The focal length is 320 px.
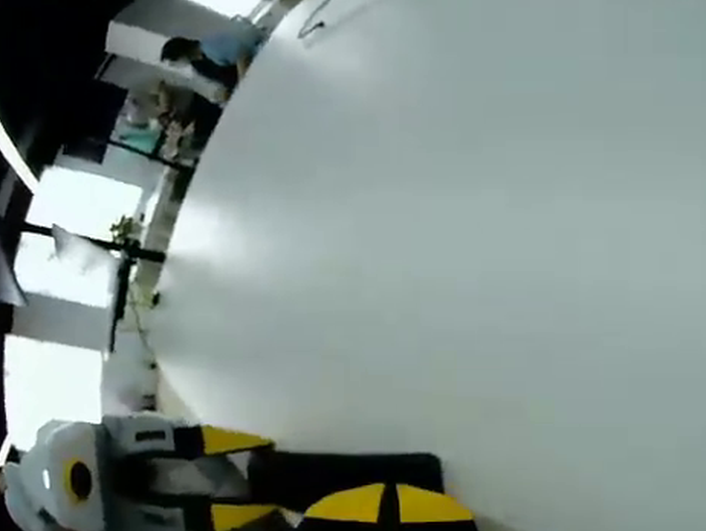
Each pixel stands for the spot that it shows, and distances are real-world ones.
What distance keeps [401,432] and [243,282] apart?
0.709 ft

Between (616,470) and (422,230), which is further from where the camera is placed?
(422,230)

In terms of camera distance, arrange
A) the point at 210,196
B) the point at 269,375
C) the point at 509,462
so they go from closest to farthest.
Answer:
1. the point at 509,462
2. the point at 269,375
3. the point at 210,196

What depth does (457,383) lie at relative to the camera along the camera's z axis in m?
0.119

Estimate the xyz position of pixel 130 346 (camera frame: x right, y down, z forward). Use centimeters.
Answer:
(-238.7, 71.1, 278.3)

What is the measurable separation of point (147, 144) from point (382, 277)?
1.992 m

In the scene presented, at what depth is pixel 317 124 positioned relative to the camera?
0.950 ft

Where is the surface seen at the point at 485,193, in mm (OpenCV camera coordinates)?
(59, -35, 138)

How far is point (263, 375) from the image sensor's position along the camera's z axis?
22.4 centimetres

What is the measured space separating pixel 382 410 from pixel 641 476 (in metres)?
0.117

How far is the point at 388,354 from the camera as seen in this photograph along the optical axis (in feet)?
0.489

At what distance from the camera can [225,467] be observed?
0.226 metres

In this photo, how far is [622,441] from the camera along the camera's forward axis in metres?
0.066

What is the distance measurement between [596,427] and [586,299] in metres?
0.046

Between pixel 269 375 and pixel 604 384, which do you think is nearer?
pixel 604 384

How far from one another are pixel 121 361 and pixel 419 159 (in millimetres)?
3690

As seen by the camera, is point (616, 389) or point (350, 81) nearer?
point (616, 389)

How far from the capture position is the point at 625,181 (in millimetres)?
91

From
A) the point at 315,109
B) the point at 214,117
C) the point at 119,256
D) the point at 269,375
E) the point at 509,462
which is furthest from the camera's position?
the point at 214,117

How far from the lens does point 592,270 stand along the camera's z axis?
94mm

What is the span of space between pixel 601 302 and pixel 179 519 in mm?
262

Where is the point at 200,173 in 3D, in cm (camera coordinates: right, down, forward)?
(-36.1, -23.2, 69.6)

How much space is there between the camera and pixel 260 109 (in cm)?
48.1
